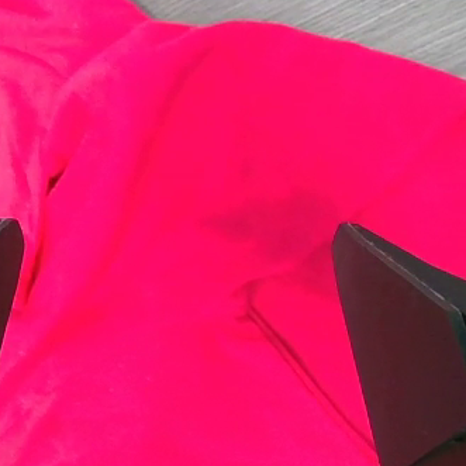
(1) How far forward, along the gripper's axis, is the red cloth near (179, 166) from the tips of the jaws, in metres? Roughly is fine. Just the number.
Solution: 0.07
